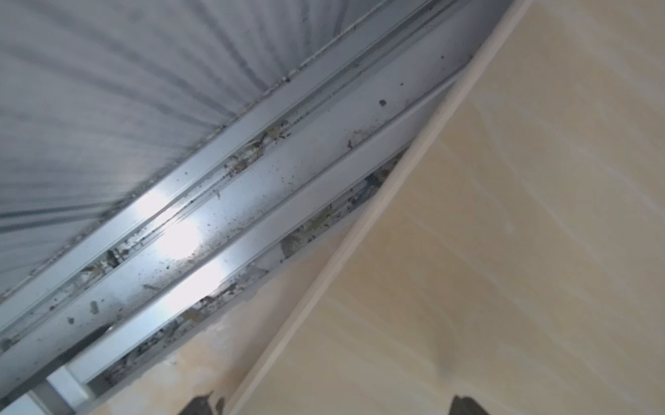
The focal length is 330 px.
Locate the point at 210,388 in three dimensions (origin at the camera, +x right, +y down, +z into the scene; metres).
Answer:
(-0.042, 0.059, 0.109)

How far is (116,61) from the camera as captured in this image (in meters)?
0.069

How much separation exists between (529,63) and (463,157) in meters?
0.031

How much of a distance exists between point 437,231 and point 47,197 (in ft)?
0.387

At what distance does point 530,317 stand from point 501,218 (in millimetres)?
32

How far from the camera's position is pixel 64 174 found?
9.1 centimetres

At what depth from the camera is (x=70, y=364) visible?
4.83 inches

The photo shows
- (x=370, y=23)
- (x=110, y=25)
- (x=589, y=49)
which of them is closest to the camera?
(x=110, y=25)

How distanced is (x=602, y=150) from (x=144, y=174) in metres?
0.160

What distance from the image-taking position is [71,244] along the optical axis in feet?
0.462

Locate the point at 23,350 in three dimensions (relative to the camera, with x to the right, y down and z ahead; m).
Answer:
(-0.141, 0.061, 0.142)

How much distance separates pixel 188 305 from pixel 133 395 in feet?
0.107

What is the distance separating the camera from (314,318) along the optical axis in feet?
0.331

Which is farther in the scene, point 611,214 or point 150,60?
point 611,214

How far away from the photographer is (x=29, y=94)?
0.202 feet

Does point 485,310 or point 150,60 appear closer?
point 150,60

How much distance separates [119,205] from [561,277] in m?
0.171

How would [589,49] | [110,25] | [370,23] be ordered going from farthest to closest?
[370,23]
[589,49]
[110,25]

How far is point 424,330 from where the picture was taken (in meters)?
0.103

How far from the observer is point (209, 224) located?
0.144 metres

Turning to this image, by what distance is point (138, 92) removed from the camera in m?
0.082

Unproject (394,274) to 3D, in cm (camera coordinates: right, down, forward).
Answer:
(1.9, 2.0, 10.2)

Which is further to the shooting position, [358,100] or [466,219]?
[358,100]
